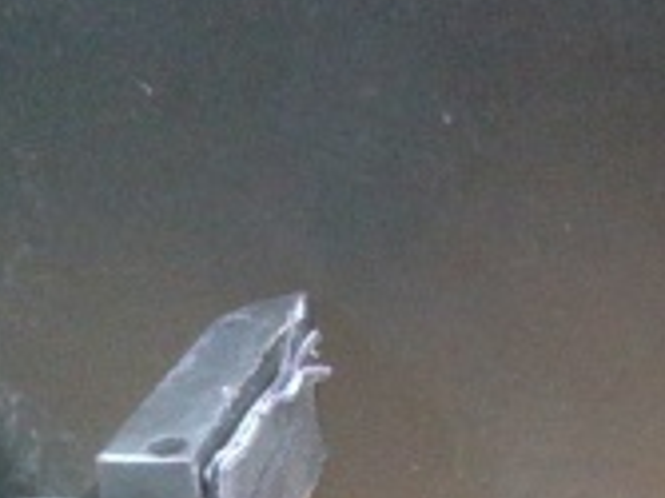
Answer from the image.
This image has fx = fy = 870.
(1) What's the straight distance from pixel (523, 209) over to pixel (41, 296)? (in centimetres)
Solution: Best guess: 6.3 centimetres.
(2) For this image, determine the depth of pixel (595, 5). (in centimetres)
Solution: Estimated at 8.0 centimetres.
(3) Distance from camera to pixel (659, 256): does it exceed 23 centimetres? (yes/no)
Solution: no
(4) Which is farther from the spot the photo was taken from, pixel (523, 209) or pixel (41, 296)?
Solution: My answer is pixel (41, 296).
